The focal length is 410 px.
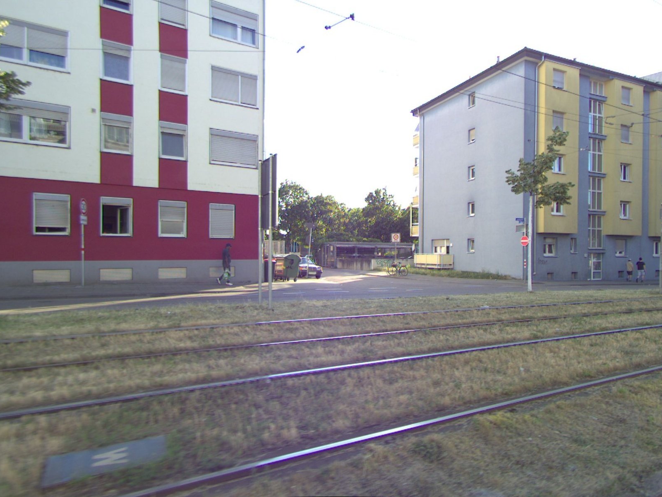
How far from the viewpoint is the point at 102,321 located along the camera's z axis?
259 inches

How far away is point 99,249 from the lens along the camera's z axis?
1634 centimetres

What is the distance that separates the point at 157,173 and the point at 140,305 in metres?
9.61

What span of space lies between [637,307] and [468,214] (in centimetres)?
2281

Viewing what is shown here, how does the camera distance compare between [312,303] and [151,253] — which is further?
[151,253]

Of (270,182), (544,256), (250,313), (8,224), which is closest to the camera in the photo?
(250,313)

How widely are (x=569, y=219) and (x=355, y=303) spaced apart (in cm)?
2510

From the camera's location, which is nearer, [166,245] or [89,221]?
[89,221]

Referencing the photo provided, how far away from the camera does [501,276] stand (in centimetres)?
2687

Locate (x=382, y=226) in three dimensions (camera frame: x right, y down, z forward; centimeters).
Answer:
(747, -311, 5955)

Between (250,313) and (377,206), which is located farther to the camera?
(377,206)

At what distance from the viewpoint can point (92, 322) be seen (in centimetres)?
662

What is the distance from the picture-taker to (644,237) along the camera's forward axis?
3285 centimetres

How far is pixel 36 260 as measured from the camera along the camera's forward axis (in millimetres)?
15350

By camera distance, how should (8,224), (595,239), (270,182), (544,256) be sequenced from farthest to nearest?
(595,239)
(544,256)
(8,224)
(270,182)

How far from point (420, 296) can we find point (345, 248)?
124 feet

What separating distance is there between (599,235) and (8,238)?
36.0m

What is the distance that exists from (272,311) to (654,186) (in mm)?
36932

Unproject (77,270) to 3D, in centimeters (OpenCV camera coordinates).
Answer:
(-981, 81, 1597)

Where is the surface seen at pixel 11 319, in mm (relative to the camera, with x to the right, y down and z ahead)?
(-5354, 1152, 6924)

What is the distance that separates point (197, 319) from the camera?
271 inches

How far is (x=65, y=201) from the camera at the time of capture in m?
15.8

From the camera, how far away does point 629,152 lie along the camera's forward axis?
3108cm
